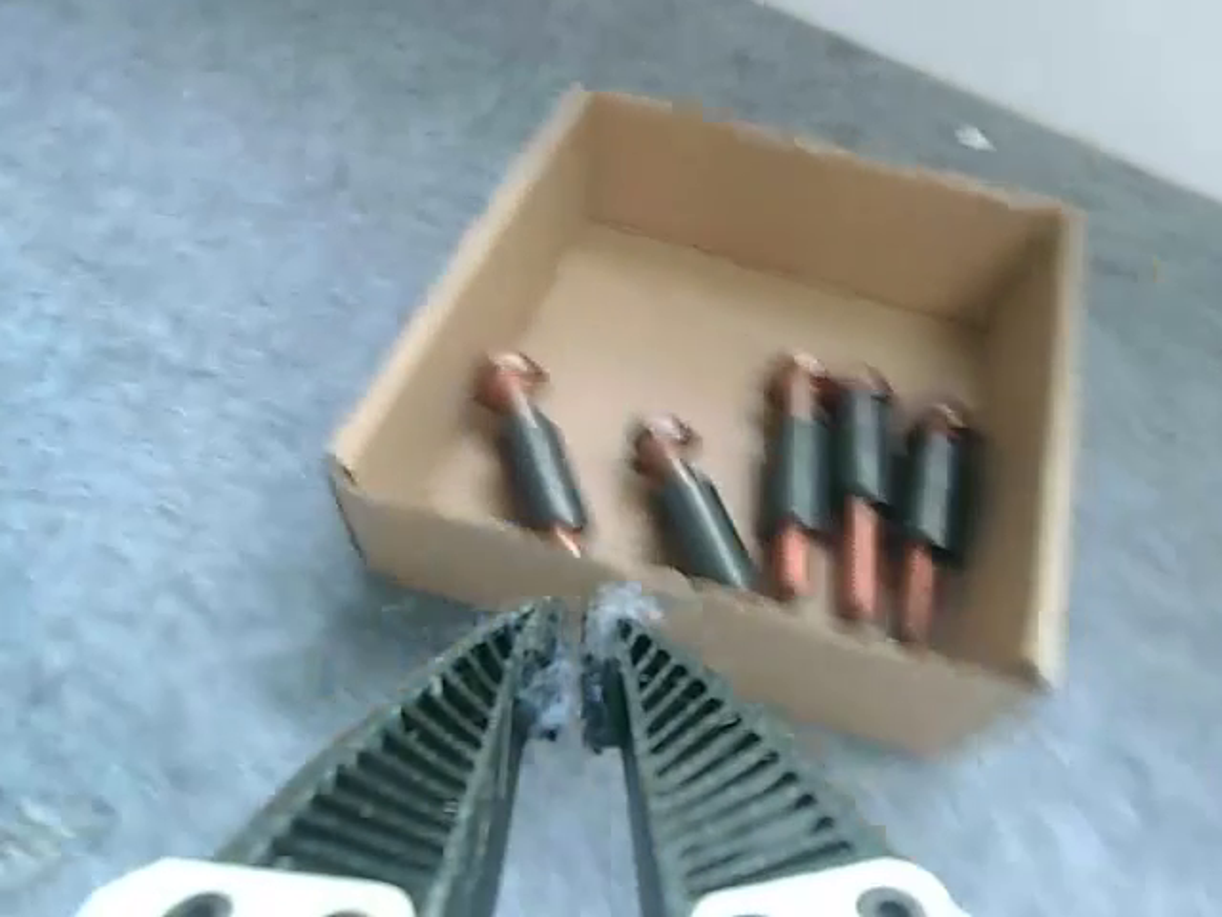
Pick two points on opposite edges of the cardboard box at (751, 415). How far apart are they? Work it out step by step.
True span ≈ 15.2 cm
Edges: (409, 326), (1070, 498)
Span in the image = sqrt((1070 - 409)^2 + (498 - 326)^2) = 683 px
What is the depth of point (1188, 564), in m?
0.24
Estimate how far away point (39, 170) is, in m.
0.30
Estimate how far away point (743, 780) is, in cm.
9.0
